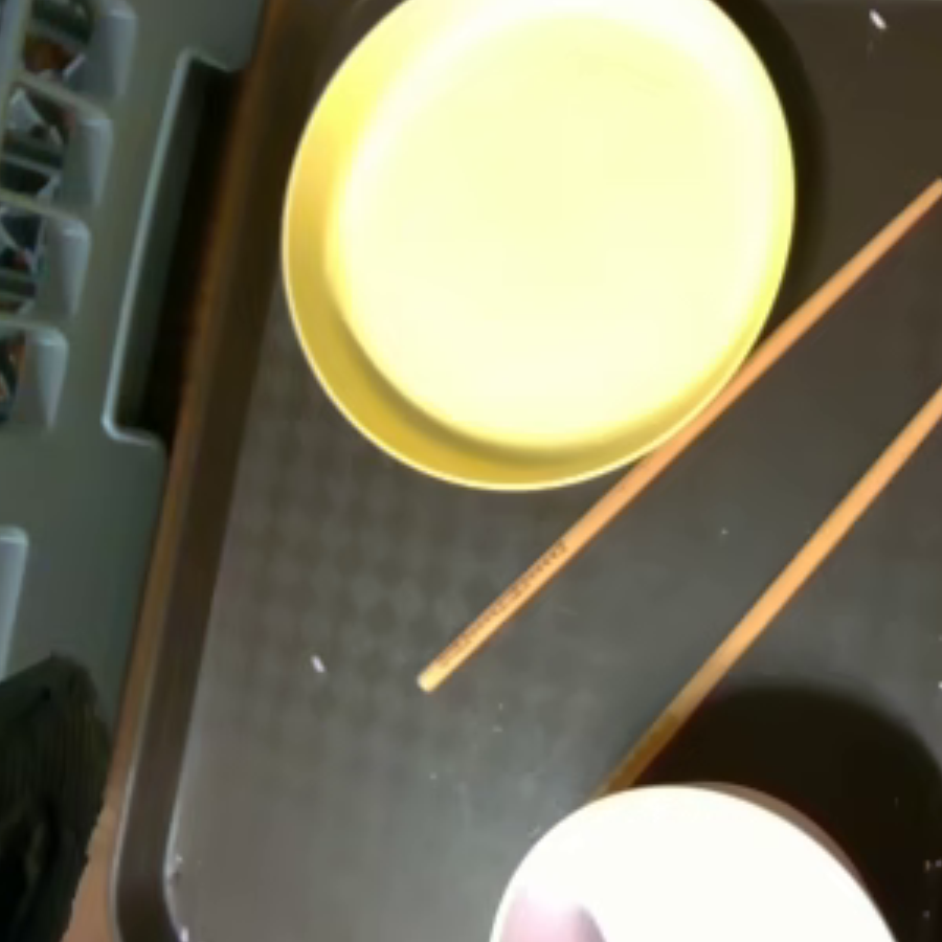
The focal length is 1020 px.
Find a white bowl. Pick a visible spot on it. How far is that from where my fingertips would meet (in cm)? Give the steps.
Where the fingertips would meet: pixel (591, 752), depth ≈ 9.5 cm
White bowl: pixel (698, 868), depth ≈ 30.8 cm
Ahead = object depth − fingertip depth = 30.8 − 9.5 = 21.3 cm
Right of the fingertips ≈ 3.2 cm
Down from the fingertips ≈ 11.4 cm
Distance = √(ahead² + right² + down²) = √(21.3² + 3.2² + 11.4²) = 24.4 cm
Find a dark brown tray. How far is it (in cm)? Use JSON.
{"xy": [340, 795], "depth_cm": 36.4}
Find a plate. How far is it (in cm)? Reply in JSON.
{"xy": [535, 221], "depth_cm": 35.8}
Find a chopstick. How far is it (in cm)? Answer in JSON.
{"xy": [613, 503], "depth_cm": 33.9}
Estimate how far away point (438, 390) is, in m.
0.36
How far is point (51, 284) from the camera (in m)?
0.35
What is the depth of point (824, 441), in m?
0.32
